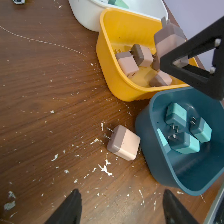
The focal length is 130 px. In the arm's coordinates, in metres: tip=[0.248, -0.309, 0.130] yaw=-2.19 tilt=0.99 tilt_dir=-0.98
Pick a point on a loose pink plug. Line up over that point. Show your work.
Loose pink plug: at (124, 143)
Where the gripper would land: (82, 187)
Offset right in the image ~ 0.052 m
Offset up in the image ~ 0.059 m
Image right, in the arm's axes = (cos(yaw), sin(yaw)) = (cos(-2.19), sin(-2.19)) = (-0.580, -0.814)
Image up, in the arm's axes = (-sin(yaw), cos(yaw)) = (0.814, -0.580)
Move = offset right * image right + offset up * image up = 0.052 * (-0.580, -0.814) + 0.059 * (0.814, -0.580) = (0.018, -0.077) m
Target = tip + move = (0.248, -0.309) + (0.018, -0.077) = (0.266, -0.386) m
Length of the move = sqrt(0.018**2 + (-0.077)**2) = 0.079 m
Already lined up (within 0.02 m)? 0.079 >= 0.02, so no
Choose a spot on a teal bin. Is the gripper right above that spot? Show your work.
Teal bin: at (147, 152)
Where the gripper would land: (82, 187)
Offset right in the image ~ 0.097 m
Offset up in the image ~ 0.050 m
Image right, in the arm's axes = (cos(yaw), sin(yaw)) = (cos(-2.19), sin(-2.19)) = (-0.580, -0.814)
Image up, in the arm's axes = (-sin(yaw), cos(yaw)) = (0.814, -0.580)
Move = offset right * image right + offset up * image up = 0.097 * (-0.580, -0.814) + 0.050 * (0.814, -0.580) = (-0.016, -0.108) m
Target = tip + move = (0.248, -0.309) + (-0.016, -0.108) = (0.232, -0.417) m
Length of the move = sqrt((-0.016)**2 + (-0.108)**2) = 0.109 m
Lined up (within 0.02 m)? 0.109 >= 0.02, so no
